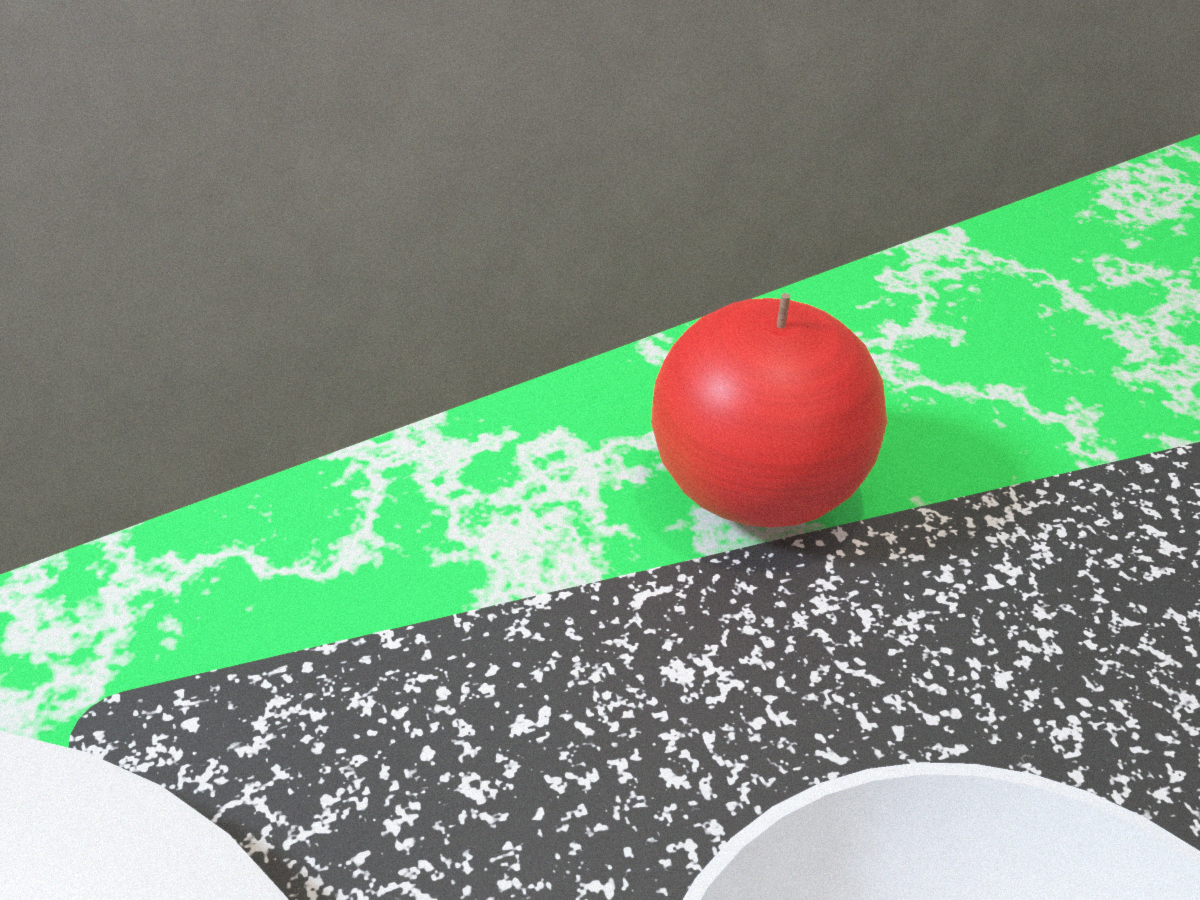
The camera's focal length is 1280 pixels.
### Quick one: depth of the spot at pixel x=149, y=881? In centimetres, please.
Around 27.8 centimetres

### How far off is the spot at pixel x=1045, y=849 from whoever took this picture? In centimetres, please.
Around 27.6 centimetres

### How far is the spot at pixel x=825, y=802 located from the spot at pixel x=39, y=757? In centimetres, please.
Around 18.0 centimetres

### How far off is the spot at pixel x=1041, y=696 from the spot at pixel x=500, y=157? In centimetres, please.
Around 56.6 centimetres

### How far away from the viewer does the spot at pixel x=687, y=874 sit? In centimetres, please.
Around 29.9 centimetres

